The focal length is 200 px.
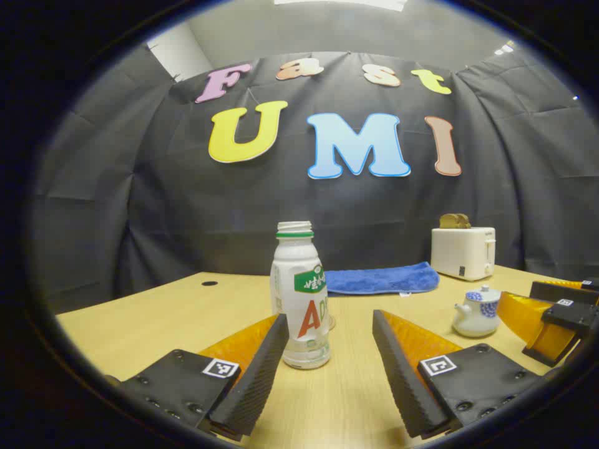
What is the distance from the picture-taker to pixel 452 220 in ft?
1.73

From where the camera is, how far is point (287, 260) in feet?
0.66

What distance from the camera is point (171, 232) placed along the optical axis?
765 mm

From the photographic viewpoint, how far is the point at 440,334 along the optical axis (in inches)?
8.24

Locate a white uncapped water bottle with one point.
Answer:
(299, 299)

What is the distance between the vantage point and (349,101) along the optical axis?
2.304ft

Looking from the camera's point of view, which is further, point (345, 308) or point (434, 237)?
point (434, 237)

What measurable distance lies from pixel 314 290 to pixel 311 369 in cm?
13.2

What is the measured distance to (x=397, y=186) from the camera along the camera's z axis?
660 mm

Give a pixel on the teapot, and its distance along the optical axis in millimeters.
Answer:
(477, 312), 169 millimeters

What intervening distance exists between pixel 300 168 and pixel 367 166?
0.25 metres

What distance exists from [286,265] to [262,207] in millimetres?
550

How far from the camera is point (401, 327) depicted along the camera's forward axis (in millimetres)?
100

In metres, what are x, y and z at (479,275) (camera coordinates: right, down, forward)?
(0.526, 0.176, 0.392)

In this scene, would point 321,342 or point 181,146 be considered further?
point 181,146

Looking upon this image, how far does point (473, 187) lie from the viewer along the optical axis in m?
0.62

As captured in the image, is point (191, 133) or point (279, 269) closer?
point (279, 269)

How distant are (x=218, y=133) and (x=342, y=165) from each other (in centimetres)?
57.2

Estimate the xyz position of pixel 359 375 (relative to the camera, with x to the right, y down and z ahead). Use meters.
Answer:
(0.063, 0.207, 0.166)
